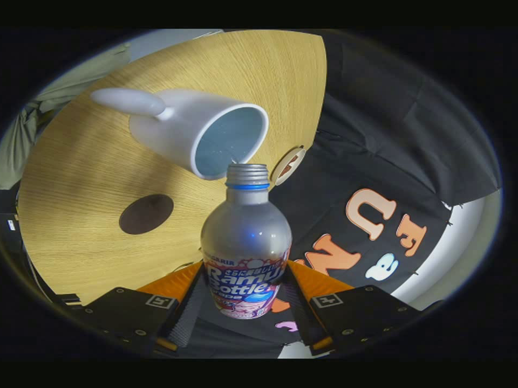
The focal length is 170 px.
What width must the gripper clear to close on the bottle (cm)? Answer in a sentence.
From the image, the width of the bottle is estimated at 6.0 cm.
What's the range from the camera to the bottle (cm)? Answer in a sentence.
The camera's distance to the bottle comes out to 10.1 cm.
